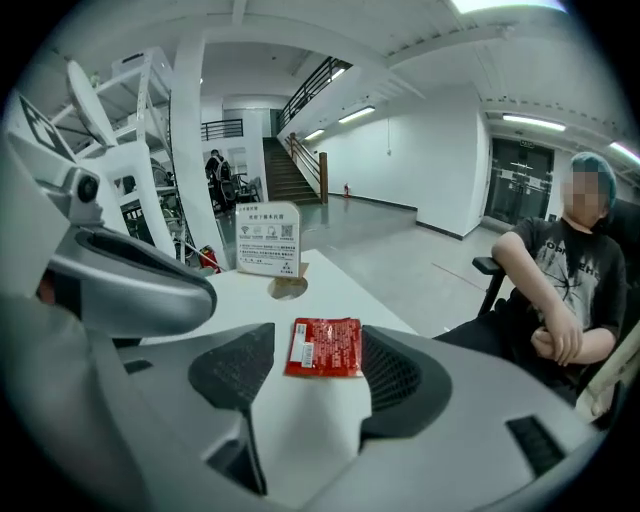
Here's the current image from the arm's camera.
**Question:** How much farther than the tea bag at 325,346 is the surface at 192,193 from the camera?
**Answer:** 907 mm

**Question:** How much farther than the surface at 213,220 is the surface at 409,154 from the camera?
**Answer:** 1340 mm

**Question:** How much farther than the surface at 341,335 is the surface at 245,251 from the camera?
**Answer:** 96 mm

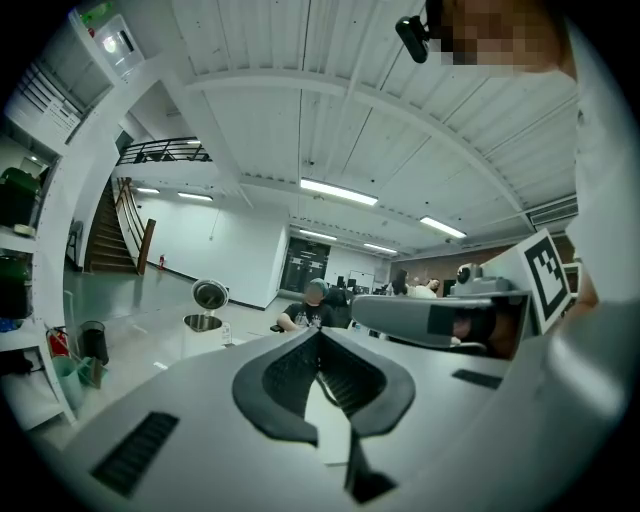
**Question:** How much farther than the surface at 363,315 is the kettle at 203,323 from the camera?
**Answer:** 324 mm

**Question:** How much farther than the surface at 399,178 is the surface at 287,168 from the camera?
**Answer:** 338 mm

